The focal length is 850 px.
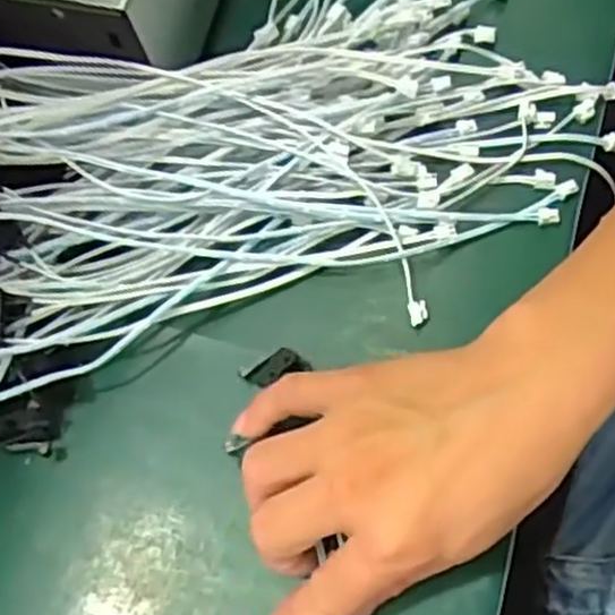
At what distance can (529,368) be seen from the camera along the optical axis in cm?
29.4

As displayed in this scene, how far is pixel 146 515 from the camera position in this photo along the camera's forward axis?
35.9 cm

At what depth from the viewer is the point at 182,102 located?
38.3 cm

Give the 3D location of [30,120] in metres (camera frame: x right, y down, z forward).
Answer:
(-0.116, -0.079, 0.381)

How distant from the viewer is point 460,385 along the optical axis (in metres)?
0.301

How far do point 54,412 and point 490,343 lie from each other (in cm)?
19.3

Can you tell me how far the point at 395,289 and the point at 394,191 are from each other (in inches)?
1.78

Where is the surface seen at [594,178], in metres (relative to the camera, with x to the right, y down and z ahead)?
(0.138, -0.061, 0.393)

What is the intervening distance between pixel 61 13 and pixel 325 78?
0.370ft

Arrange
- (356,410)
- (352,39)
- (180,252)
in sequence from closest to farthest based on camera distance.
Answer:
(356,410) → (180,252) → (352,39)

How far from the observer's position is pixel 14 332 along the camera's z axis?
36.9 centimetres

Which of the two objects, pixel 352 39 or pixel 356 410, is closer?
pixel 356 410

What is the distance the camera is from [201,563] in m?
0.351

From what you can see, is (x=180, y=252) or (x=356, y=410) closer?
(x=356, y=410)

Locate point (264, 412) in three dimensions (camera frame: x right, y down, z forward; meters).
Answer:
(-0.016, 0.043, 0.345)

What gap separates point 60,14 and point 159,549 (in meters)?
0.223

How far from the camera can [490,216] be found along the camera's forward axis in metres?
0.380

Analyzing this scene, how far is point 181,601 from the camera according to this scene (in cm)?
34.6

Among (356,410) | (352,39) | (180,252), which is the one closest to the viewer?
(356,410)

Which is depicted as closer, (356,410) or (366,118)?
(356,410)

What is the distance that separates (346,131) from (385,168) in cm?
2.4

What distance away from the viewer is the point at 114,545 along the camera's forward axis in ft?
1.174

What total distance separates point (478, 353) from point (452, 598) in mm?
101
